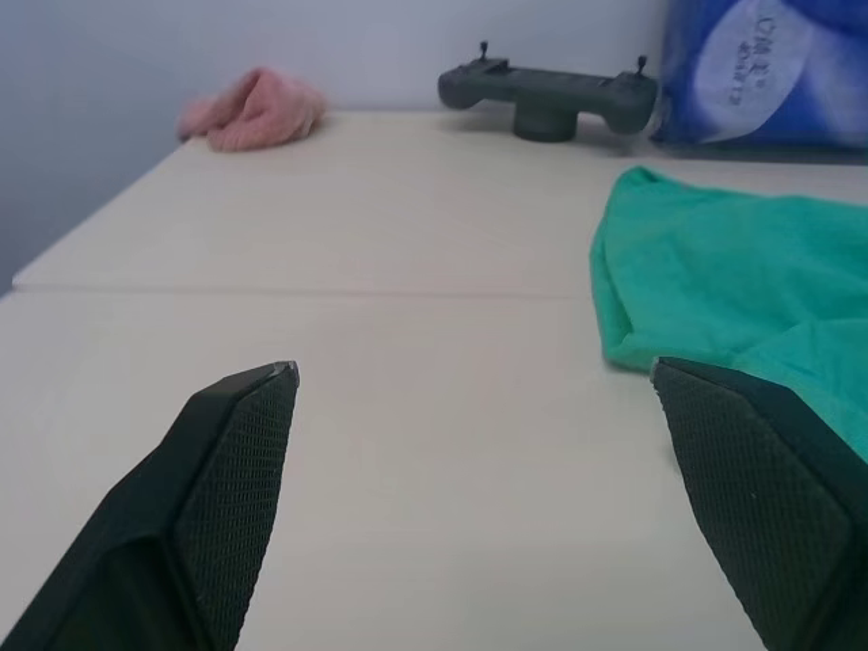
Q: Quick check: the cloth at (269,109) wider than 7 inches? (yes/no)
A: no
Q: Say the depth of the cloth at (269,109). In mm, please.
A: The depth is 510 millimeters.
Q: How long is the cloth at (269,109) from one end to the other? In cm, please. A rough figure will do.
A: My estimate is 15 centimeters.
